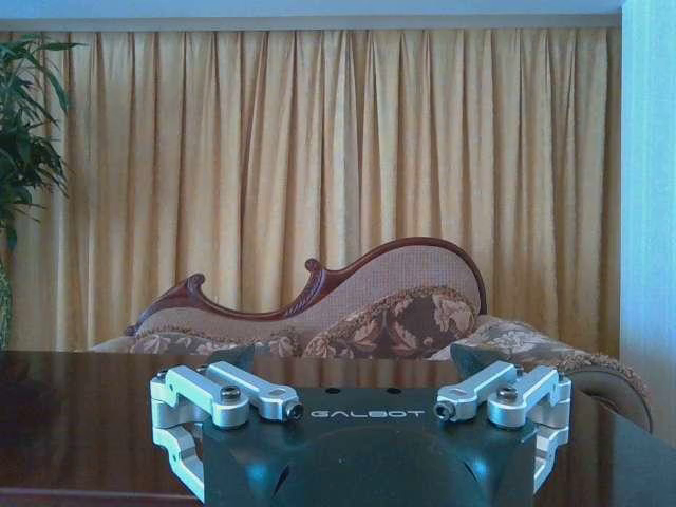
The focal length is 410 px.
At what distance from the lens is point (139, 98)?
2.51m

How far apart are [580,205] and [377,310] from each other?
1617mm

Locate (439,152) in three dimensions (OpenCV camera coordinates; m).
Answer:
(0.644, -0.628, 2.496)

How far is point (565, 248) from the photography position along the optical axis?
8.174 ft

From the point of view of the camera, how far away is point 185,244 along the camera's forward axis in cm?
254.1

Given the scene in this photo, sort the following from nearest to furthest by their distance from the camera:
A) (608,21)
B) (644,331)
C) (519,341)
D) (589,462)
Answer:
(589,462) < (519,341) < (644,331) < (608,21)

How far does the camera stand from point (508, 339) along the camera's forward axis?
1.43 meters

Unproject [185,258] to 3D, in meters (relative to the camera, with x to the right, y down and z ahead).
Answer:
(-0.911, 0.012, 2.542)

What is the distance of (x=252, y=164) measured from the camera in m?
2.51

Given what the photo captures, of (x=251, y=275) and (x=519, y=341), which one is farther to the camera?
(x=251, y=275)

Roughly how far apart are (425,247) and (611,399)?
1010 mm

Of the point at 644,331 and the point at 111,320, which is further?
the point at 111,320

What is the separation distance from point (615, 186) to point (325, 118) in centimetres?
177.5

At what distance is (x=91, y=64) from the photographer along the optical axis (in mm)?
2519

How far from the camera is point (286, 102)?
2.49 metres

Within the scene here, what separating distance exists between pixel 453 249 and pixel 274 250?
1.07m

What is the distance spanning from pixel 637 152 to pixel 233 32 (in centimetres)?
228.4

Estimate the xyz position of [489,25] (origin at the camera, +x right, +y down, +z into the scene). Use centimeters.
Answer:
(92.9, -137.3, 243.9)

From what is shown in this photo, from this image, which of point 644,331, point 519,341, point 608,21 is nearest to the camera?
point 519,341

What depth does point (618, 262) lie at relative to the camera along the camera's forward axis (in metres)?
2.47

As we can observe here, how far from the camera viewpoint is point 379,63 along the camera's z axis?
2.48 m

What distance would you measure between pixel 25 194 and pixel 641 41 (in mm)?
3037

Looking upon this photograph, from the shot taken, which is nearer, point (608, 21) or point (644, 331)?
point (644, 331)
